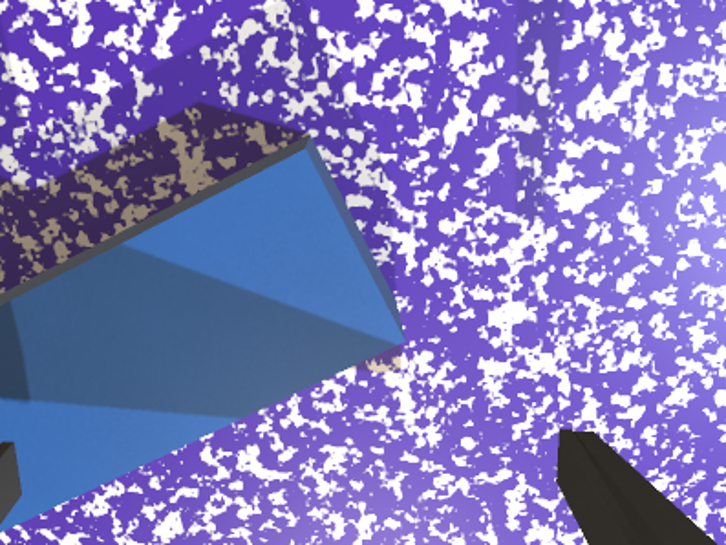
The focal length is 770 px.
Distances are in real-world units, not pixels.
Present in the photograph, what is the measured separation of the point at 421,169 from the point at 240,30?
0.04 metres

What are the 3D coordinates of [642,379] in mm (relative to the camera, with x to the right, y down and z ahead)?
(56, 21, 156)

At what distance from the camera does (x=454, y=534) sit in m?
0.17

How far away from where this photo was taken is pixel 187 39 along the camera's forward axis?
0.13 m

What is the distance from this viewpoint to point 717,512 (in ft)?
0.54

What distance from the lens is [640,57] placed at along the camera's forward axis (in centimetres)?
13.8

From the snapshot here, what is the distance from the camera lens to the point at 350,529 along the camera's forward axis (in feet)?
0.54

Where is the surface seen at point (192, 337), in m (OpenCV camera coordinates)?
(-0.028, 0.011, 0.128)

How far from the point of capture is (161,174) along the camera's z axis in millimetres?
141

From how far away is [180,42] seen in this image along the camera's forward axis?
0.13 m

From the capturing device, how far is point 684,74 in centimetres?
13.9

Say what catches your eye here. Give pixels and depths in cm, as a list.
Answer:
- block (149, 335): 12.7 cm
